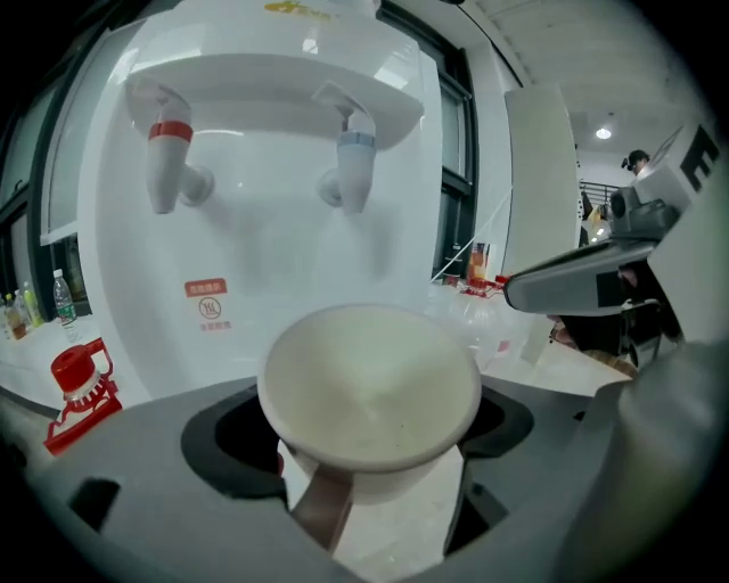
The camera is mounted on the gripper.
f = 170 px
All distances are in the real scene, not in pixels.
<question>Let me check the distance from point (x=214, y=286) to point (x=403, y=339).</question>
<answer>About 13.7 cm.</answer>
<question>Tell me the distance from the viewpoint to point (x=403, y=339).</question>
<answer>About 10.0 cm.</answer>
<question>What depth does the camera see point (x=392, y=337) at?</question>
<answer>Estimated at 10.1 cm.</answer>
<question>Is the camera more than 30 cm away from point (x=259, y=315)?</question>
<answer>No</answer>
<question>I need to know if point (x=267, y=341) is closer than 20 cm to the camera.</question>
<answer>Yes</answer>
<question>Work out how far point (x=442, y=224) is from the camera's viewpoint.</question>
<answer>Looks like 124.8 cm.</answer>
